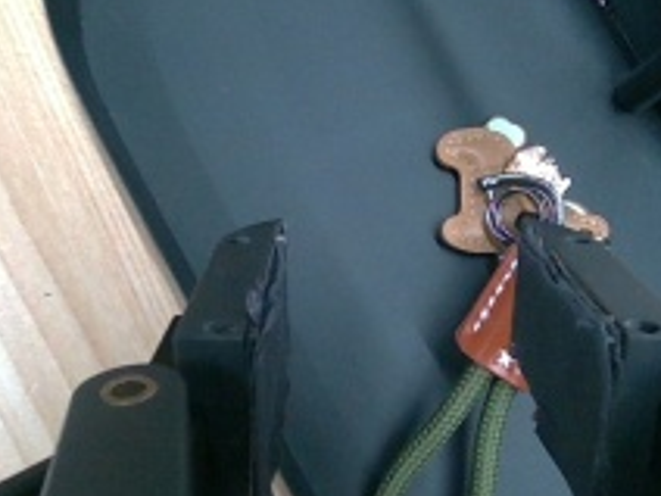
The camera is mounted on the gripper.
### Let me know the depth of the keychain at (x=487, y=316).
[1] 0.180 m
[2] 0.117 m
[1]

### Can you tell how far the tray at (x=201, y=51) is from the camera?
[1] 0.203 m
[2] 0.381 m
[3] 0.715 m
[1]

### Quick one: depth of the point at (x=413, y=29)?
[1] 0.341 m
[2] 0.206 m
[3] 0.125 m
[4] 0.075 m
[2]

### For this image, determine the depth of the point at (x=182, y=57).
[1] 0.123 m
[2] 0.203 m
[2]

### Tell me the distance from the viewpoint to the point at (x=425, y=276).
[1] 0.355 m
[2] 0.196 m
[2]

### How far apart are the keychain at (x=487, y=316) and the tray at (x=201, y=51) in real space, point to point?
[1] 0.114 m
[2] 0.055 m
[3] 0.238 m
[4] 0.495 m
[1]

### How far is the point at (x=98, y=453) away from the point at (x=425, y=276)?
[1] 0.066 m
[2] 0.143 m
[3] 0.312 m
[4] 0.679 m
[2]

